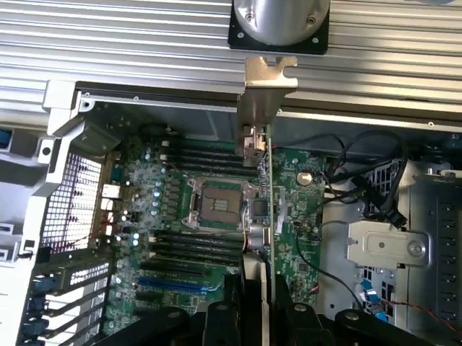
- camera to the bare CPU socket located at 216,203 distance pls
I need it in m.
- 0.403 meters
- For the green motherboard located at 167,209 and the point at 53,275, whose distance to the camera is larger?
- the green motherboard located at 167,209
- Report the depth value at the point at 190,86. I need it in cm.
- 45.7 centimeters
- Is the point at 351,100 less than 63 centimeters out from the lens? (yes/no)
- yes
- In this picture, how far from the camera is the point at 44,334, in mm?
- 282 millimeters
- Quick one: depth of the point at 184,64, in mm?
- 464 millimeters
